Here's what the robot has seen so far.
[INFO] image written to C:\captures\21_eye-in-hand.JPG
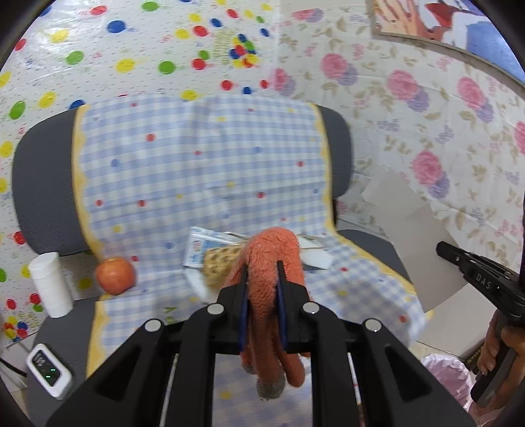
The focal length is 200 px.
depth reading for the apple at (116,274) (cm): 28
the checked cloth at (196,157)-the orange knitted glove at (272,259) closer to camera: orange knitted glove
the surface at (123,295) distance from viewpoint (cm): 29
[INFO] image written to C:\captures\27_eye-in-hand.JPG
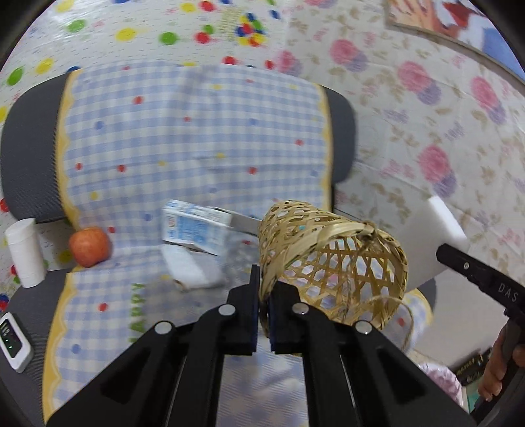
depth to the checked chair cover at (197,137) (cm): 32
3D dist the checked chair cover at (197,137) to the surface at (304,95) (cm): 27
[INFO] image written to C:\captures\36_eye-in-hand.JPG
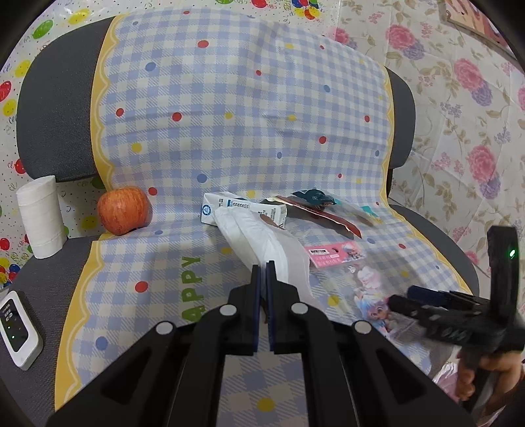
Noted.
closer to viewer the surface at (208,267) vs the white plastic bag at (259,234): white plastic bag at (259,234)
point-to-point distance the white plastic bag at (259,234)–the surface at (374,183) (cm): 39
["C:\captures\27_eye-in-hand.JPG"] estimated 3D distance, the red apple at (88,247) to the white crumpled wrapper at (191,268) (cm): 19
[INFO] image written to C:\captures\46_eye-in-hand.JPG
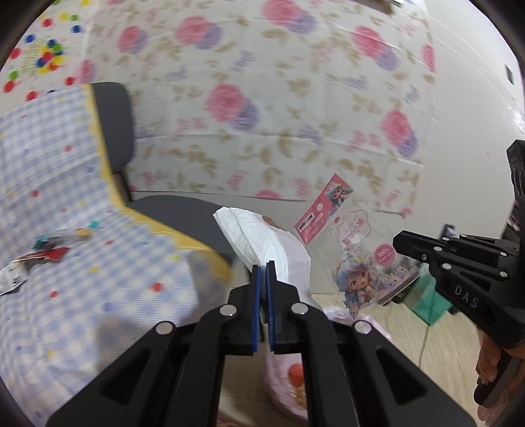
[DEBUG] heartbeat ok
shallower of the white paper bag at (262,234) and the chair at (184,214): white paper bag
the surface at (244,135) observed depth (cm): 52
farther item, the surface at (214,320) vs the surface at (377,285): surface at (377,285)
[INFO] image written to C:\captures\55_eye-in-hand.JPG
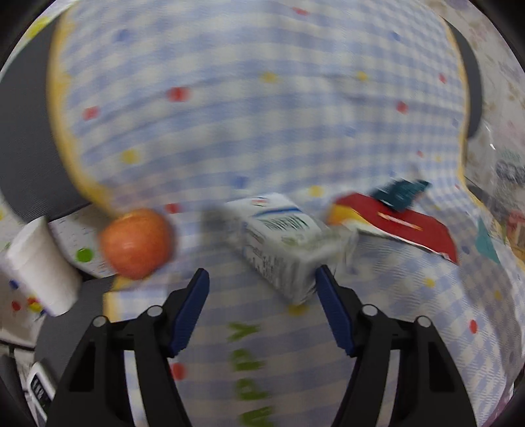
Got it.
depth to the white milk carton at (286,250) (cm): 13
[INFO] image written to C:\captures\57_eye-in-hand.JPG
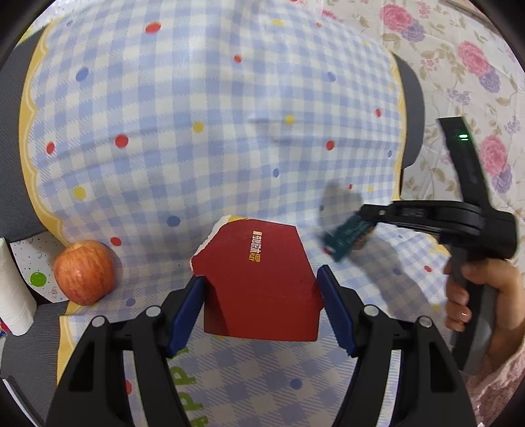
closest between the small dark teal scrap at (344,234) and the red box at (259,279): red box
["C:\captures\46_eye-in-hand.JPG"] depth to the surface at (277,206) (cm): 61
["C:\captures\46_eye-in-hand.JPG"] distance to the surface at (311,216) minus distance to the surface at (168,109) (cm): -24
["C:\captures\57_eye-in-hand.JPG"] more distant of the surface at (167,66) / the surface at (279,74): surface at (279,74)
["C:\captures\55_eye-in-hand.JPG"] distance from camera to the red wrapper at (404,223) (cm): 18
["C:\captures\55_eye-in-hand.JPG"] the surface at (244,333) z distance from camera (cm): 13
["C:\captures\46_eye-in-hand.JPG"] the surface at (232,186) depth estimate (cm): 59
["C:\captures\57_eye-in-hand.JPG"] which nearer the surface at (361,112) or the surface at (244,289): surface at (244,289)
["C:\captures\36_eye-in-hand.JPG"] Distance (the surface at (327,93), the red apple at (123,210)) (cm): 37
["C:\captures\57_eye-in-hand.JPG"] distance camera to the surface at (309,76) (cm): 20
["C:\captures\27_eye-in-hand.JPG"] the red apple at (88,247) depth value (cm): 24
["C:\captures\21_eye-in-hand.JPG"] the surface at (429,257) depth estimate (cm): 18
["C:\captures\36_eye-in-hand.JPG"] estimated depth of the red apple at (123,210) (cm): 22
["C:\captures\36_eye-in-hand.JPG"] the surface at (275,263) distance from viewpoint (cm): 14
